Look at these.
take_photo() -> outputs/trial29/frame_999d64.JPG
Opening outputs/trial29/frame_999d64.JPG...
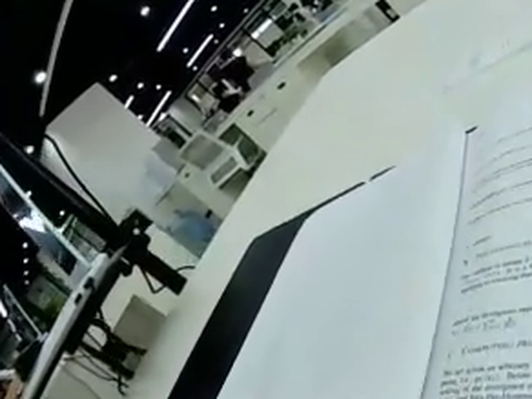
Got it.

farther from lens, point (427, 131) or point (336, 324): Point (427, 131)
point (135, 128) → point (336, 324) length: 490.3cm
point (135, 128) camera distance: 469.4cm
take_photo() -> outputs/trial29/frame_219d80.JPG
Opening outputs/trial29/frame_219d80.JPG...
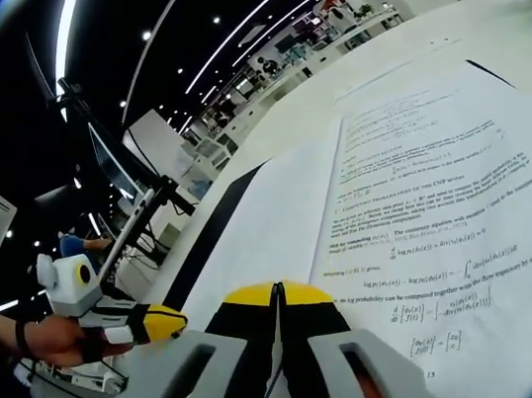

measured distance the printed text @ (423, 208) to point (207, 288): 21.6cm
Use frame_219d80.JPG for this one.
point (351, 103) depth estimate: 28.3cm
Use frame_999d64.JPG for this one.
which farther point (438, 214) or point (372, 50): Point (372, 50)
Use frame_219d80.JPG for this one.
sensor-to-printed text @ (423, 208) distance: 8.7cm
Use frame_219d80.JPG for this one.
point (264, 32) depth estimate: 464.1cm
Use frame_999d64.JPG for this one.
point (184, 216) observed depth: 422.7cm
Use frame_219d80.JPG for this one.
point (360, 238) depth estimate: 11.0cm
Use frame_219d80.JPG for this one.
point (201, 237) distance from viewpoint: 35.9cm
